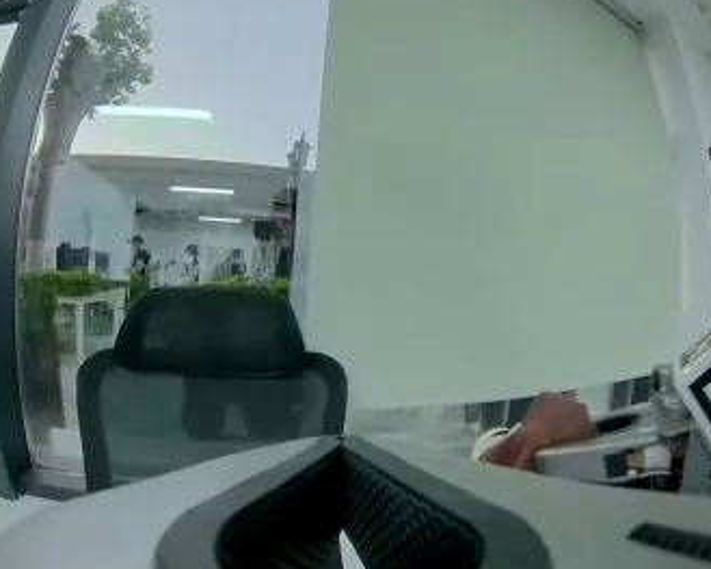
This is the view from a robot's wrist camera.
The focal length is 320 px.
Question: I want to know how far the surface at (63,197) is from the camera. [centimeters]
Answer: 64.8 cm or so.

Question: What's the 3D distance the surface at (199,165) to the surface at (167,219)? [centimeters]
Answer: Just about 15.6 cm.

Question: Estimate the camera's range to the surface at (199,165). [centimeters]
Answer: That's 72.3 cm.

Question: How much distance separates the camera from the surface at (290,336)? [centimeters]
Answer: Roughly 63.4 cm.

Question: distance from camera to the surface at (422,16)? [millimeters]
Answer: It's about 821 mm away.

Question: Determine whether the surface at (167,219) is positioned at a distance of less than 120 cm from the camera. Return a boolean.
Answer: true

